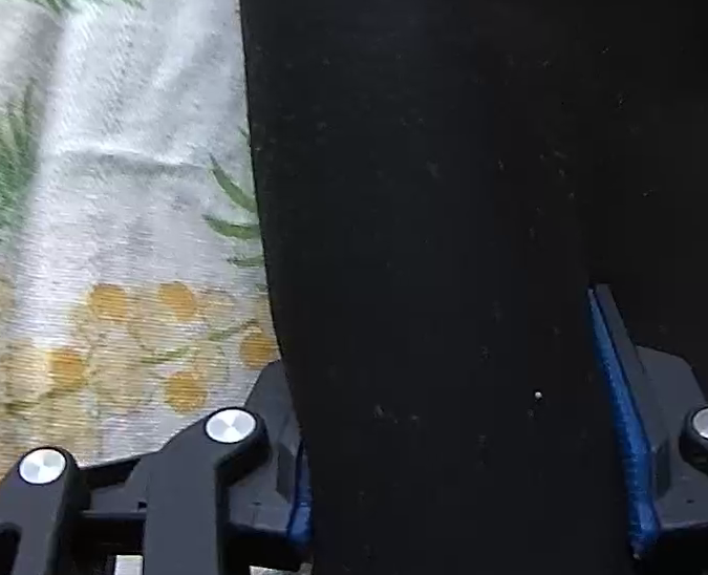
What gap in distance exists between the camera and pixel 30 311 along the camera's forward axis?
0.341 feet

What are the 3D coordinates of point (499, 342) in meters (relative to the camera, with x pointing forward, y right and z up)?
(0.091, 0.020, -0.008)

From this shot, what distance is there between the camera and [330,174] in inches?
3.89

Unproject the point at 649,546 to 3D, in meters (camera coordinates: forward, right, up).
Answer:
(0.070, 0.034, -0.034)

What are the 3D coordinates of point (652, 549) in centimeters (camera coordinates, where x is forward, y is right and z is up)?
(7.0, 3.5, -3.5)

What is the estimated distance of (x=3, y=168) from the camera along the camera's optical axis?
0.105 m

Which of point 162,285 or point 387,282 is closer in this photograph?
point 387,282

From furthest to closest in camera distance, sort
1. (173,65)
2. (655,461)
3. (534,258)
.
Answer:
(173,65) → (534,258) → (655,461)

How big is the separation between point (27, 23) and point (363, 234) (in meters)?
0.082

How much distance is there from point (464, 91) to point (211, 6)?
7.0 centimetres

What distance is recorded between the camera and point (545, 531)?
0.265 feet

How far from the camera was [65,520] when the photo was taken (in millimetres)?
72

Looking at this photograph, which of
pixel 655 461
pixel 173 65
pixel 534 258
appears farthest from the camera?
pixel 173 65

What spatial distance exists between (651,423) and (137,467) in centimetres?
7.2

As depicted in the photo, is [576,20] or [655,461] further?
[576,20]

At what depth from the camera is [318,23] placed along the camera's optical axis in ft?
0.337

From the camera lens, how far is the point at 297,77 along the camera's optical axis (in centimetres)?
10.3

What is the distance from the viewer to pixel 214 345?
0.399 ft

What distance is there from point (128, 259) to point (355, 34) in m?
0.058

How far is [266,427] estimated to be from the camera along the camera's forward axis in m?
0.092

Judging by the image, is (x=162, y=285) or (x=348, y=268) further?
(x=162, y=285)

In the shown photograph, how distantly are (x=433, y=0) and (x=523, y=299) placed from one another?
0.055 meters

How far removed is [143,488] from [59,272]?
45mm
